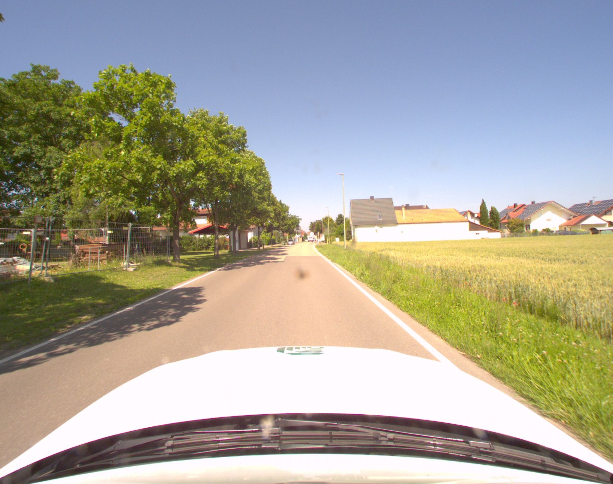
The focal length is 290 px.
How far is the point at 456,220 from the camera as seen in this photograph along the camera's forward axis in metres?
61.9

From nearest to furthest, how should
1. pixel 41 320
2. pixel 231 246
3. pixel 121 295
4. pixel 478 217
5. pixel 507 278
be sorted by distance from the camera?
pixel 41 320 < pixel 507 278 < pixel 121 295 < pixel 231 246 < pixel 478 217

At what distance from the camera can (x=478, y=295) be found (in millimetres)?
6761

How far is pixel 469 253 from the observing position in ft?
50.3

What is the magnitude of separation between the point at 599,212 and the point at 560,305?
3921 inches

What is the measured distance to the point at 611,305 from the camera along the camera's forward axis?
4.54 metres

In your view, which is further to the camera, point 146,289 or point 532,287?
point 146,289

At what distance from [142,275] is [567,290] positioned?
12978 millimetres

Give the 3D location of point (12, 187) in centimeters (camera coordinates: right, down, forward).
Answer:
(-2467, -448, 2342)

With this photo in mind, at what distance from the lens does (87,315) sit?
21.5 feet

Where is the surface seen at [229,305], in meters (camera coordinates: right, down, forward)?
(-1.82, 1.48, 6.86)

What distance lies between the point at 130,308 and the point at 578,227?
316ft

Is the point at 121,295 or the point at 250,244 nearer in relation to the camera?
the point at 121,295

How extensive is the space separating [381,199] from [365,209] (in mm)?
4551

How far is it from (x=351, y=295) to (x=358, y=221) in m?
56.8

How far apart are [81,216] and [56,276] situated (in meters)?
17.1

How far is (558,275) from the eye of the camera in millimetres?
6403

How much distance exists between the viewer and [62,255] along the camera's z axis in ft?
119

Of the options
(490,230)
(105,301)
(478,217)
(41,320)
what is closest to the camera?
(41,320)

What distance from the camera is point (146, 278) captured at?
37.2 ft

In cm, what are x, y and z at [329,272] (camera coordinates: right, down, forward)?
(96, 129, 1266)

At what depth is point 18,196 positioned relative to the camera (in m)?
22.8

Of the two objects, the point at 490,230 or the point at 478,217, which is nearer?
the point at 490,230
